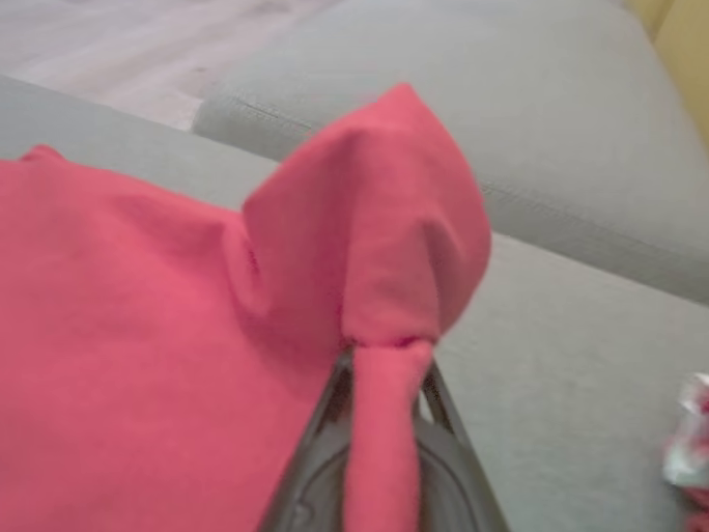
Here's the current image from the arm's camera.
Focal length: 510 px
- the point at [636, 264] depth: 17.1 inches
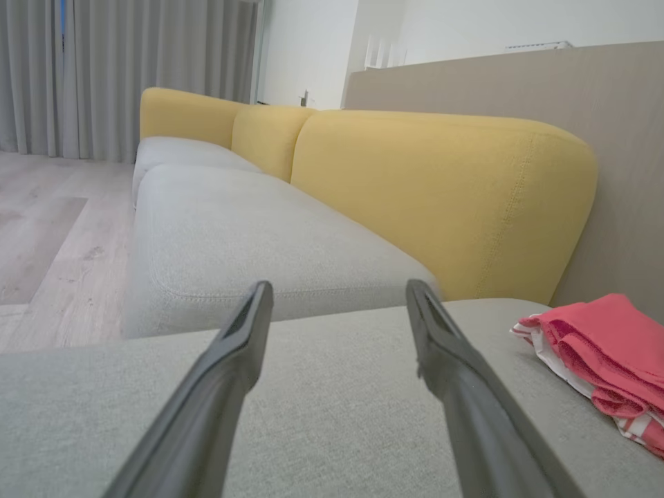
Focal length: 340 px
- the point at [333, 131] depth: 49.2 inches
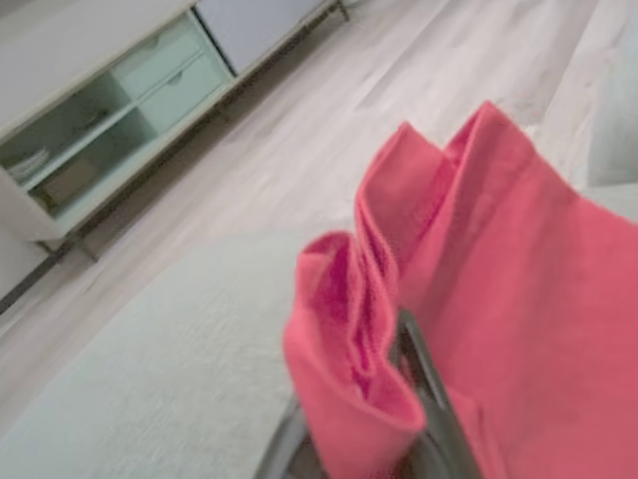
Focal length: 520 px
- the point at [23, 300] depth: 79.7 inches
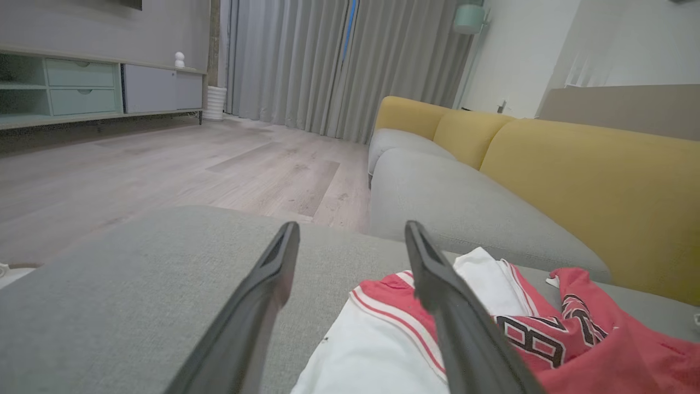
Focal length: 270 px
- the point at [414, 133] depth: 106.4 inches
